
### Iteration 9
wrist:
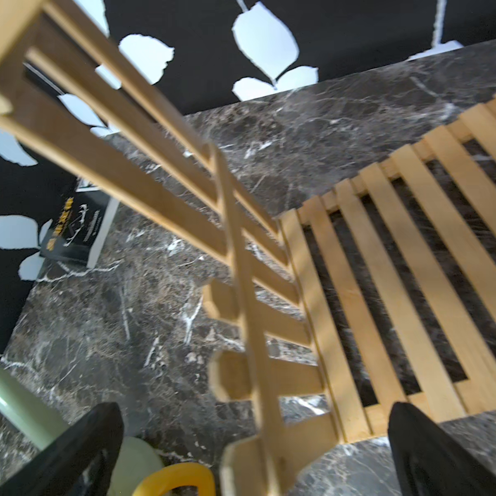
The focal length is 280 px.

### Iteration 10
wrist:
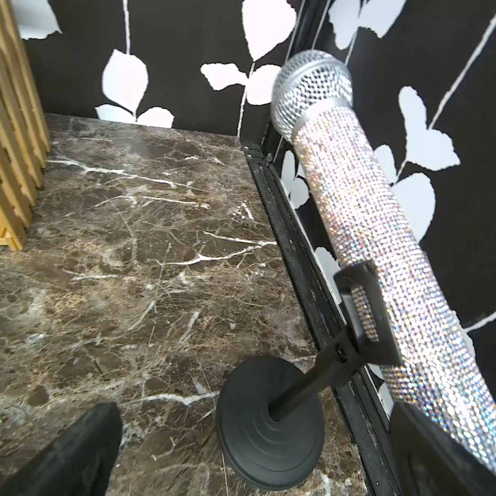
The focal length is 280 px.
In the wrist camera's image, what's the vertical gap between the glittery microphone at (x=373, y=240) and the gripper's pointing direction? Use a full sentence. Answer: In the eye-in-hand camera, the up/down gap between the gripper's aim and the glittery microphone at (x=373, y=240) is 0.033 m up.
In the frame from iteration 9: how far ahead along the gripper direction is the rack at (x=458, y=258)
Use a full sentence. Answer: The approach-axis offset between the TCP and the rack at (x=458, y=258) is 0.135 m.
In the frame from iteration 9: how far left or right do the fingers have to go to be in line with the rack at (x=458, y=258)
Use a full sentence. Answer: The side offset from the fingertips to the rack at (x=458, y=258) works out to 0.163 m right.
